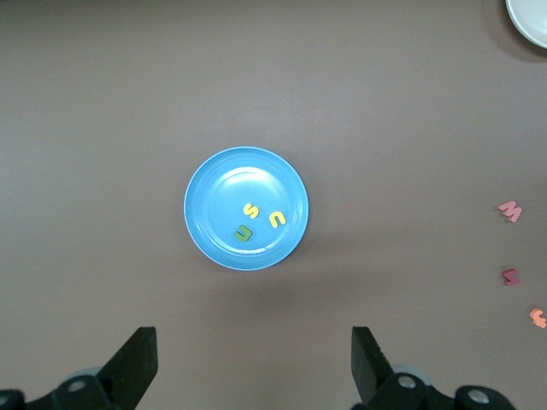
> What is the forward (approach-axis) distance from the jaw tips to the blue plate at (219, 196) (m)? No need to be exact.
Along the tool axis, the blue plate at (219, 196) sits beyond the tool tip by 0.38 m.
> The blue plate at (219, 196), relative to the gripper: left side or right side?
Compared with the jaws, the blue plate at (219, 196) is off to the left.
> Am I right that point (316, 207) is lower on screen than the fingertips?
No.
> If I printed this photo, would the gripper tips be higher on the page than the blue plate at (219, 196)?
No.
